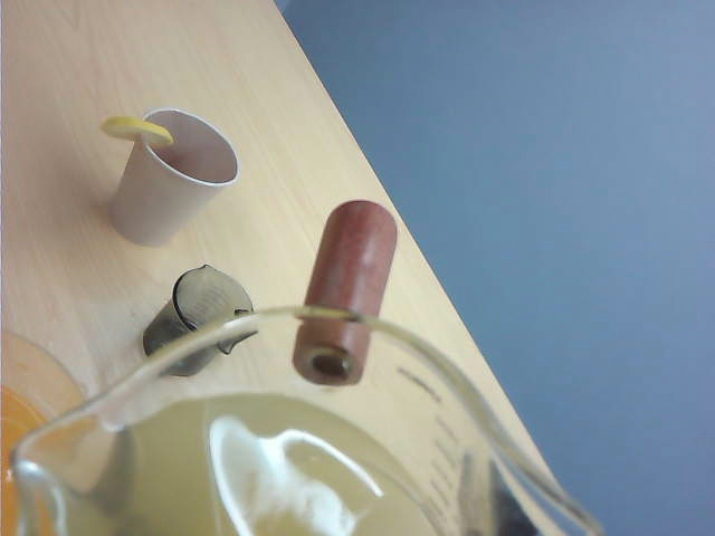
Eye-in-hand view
Moving the reddish-brown handle horizontally to reach the cup: right or left?
Answer:
Left.
The reddish-brown handle is staying where it is; to get the cup there, must it go farther from the camera or closer to it?
Answer:
Closer.
If the reddish-brown handle were slid to the cup, which way would it move in the image, down or up?
Answer:
Up.
